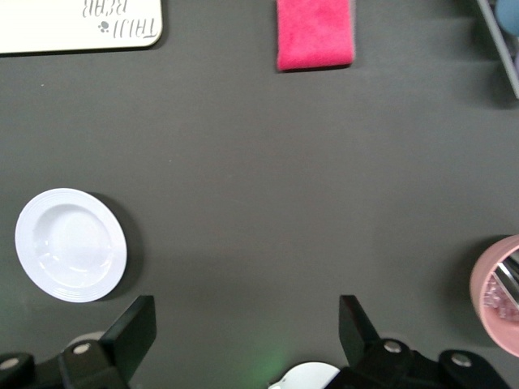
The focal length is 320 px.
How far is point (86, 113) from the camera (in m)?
0.567
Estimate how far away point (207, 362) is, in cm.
61.8
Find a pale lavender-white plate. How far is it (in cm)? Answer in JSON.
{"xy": [70, 245], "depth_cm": 60.4}
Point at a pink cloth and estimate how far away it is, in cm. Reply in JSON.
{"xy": [316, 32], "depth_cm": 48.3}
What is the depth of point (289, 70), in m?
0.515
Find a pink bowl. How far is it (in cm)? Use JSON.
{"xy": [499, 296], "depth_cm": 49.3}
